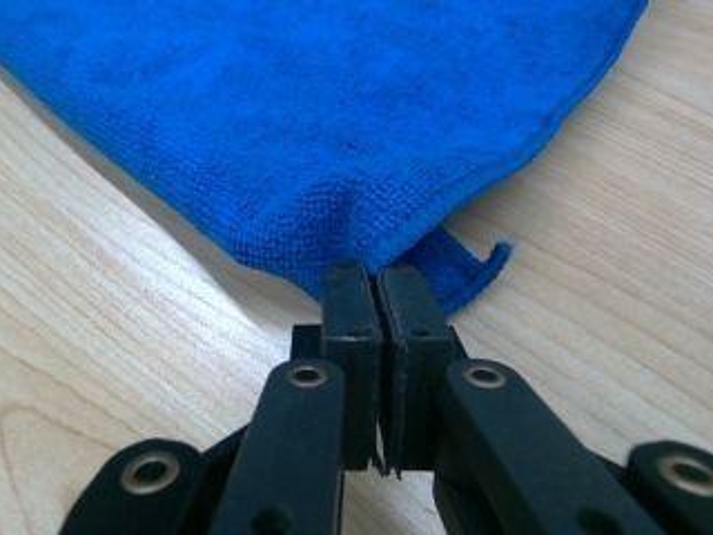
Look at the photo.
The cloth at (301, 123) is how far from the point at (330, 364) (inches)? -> approx 4.3 in
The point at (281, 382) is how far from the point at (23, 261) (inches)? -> approx 4.3 in
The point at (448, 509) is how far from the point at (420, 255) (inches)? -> approx 2.5 in
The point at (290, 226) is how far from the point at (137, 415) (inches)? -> approx 2.3 in
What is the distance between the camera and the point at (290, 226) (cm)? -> The depth is 11.2 cm.
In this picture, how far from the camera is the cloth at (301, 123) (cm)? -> 16.1 cm, roughly.
